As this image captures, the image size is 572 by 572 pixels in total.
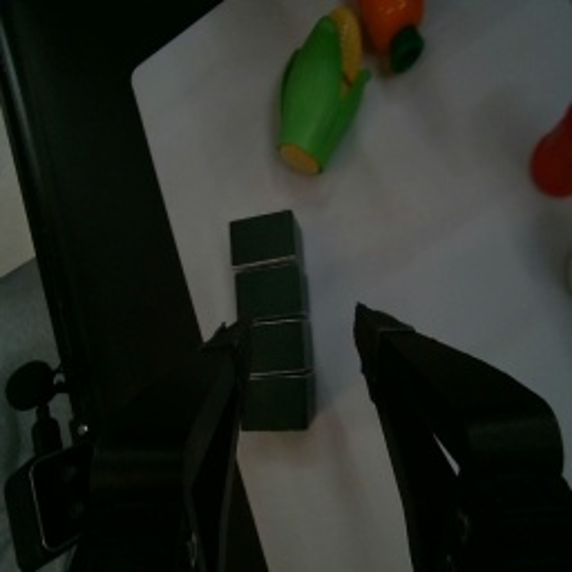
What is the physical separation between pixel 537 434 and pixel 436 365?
25 millimetres

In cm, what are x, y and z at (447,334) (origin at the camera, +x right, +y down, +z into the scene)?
(10.6, 2.3, 22.8)

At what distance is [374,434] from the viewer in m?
0.233

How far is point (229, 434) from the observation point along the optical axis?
115 millimetres

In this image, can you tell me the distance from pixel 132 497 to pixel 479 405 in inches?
2.92

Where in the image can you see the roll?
(273, 349)

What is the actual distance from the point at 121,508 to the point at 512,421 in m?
0.081

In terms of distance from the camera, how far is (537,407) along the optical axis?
7.4cm

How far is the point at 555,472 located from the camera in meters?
0.071

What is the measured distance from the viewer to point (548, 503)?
0.222ft

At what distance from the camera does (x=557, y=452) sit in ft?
0.231

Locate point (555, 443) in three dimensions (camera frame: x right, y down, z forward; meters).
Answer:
(0.055, 0.024, 0.071)

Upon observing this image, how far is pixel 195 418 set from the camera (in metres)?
0.078

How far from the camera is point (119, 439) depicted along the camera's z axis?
0.073 meters
